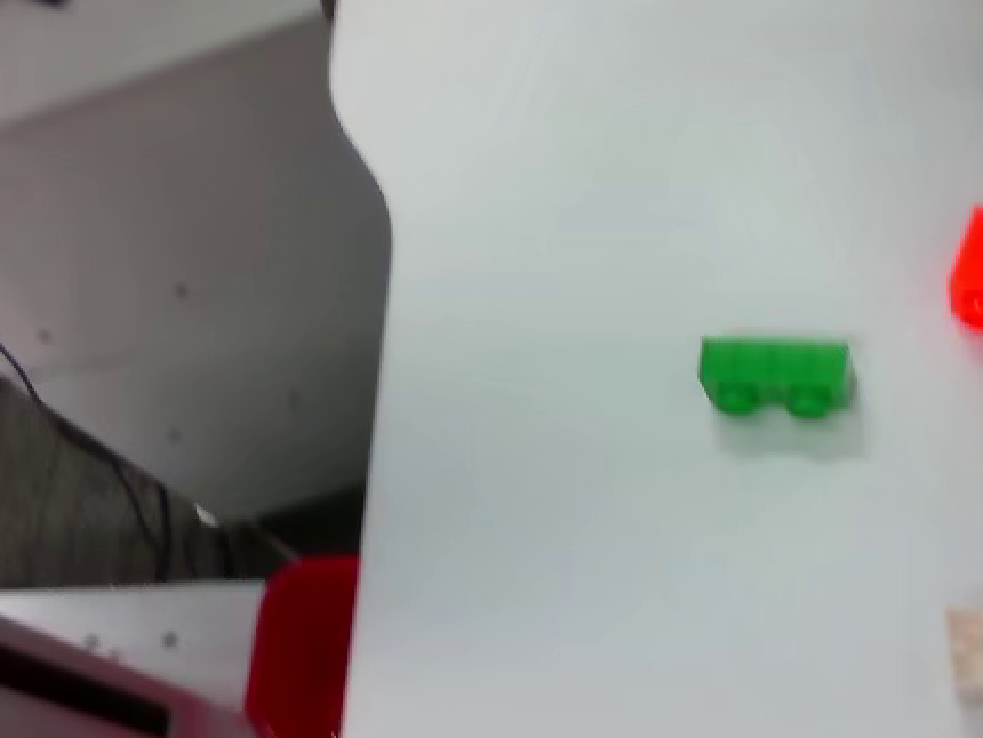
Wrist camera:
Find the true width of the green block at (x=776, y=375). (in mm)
15mm
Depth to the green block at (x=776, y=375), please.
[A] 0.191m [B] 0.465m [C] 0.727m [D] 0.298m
[D] 0.298m
